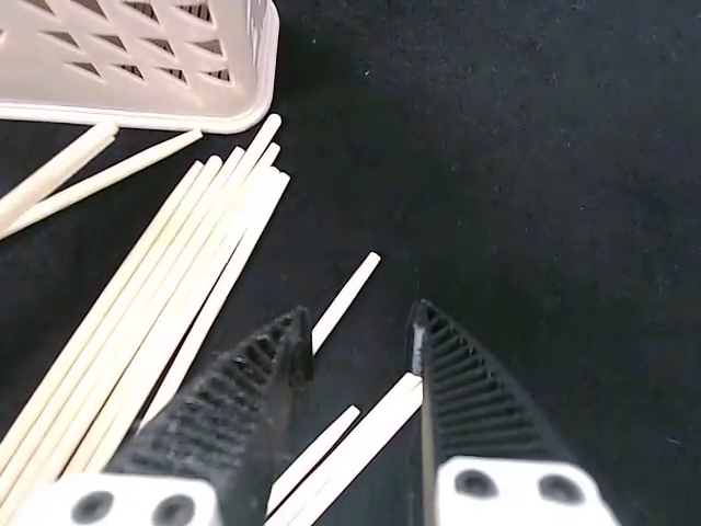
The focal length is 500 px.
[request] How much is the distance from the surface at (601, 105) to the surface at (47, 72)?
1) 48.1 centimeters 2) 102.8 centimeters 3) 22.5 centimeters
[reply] 3
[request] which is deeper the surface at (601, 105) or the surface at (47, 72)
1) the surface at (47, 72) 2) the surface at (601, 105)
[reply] 2
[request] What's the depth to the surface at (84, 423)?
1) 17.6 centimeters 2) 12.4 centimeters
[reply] 1
